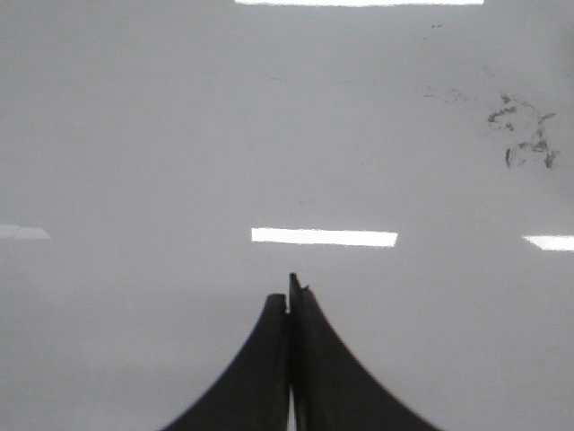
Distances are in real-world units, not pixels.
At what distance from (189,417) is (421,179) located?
305 millimetres

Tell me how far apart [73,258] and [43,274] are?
25mm

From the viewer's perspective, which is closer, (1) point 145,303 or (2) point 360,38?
(1) point 145,303

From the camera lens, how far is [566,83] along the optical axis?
0.350 m

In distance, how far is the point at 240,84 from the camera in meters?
0.352

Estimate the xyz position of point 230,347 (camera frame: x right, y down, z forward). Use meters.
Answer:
(-0.040, 0.104, 0.325)

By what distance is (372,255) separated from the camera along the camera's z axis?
332mm

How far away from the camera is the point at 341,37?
1.173ft

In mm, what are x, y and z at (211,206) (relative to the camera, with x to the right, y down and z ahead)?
(-56, 1, 338)

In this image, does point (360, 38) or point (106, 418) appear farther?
point (360, 38)

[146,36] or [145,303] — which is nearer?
[145,303]

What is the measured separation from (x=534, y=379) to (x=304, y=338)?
1.003 ft

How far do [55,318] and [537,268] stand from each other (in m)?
0.358

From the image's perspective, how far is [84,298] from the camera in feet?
1.082

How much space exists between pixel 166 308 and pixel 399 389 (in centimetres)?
17.9

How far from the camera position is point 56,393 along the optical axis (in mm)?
322

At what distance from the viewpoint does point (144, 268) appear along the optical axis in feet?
1.090

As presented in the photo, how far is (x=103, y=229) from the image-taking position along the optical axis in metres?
0.336

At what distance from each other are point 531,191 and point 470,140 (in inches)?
2.33

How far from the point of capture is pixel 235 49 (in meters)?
0.357

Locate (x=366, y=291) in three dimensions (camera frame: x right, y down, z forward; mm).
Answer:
(61, 64, 329)
